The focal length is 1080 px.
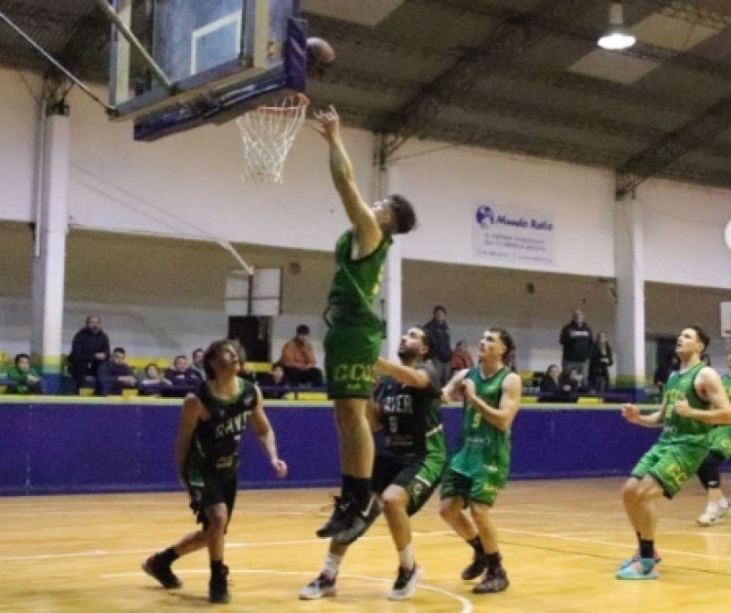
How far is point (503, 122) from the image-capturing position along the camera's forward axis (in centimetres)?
2261

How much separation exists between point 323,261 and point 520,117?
5149mm

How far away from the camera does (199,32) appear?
7.78 metres

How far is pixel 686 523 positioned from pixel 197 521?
299 inches

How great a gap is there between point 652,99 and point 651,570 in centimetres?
1604

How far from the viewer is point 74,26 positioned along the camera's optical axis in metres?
17.5

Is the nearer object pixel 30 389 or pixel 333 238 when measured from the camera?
pixel 30 389

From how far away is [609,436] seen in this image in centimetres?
2127

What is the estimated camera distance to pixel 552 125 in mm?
22984

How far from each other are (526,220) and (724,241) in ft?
20.6

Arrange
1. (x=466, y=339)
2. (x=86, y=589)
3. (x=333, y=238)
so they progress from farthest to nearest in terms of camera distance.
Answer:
(x=466, y=339) > (x=333, y=238) > (x=86, y=589)

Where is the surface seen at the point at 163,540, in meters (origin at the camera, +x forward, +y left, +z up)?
(10.34, 1.94, -2.23)

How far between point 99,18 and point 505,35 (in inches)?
282

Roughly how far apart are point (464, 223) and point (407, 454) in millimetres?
15693

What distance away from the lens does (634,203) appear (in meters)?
25.2

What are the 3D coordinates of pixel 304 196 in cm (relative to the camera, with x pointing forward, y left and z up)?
(2109, 119, 215)

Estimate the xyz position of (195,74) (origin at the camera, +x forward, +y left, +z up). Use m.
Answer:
(7.62, 1.20, 1.63)

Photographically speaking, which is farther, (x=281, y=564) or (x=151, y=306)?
(x=151, y=306)

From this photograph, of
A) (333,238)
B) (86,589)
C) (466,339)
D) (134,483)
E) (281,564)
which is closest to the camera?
(86,589)

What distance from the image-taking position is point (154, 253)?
21.9 meters

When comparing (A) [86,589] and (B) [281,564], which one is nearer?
(A) [86,589]

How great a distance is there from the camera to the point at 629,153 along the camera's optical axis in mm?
24781

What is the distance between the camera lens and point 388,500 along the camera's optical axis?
7195 millimetres
